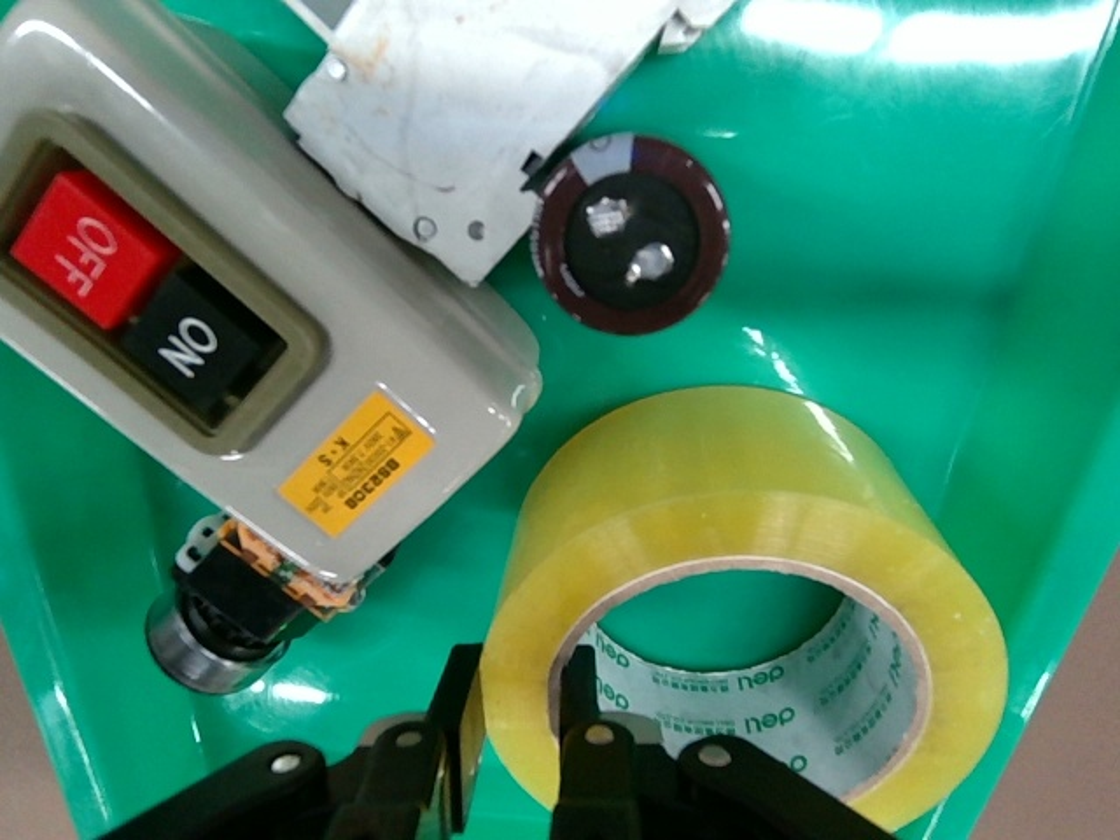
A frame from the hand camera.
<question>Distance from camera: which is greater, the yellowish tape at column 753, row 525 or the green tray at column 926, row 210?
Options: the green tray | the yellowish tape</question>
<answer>the green tray</answer>
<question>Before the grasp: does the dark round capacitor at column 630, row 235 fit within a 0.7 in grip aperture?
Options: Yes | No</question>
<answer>No</answer>
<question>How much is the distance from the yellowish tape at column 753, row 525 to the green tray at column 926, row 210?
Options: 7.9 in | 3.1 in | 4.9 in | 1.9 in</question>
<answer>3.1 in</answer>
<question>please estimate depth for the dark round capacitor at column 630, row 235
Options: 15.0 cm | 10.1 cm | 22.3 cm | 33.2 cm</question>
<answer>10.1 cm</answer>
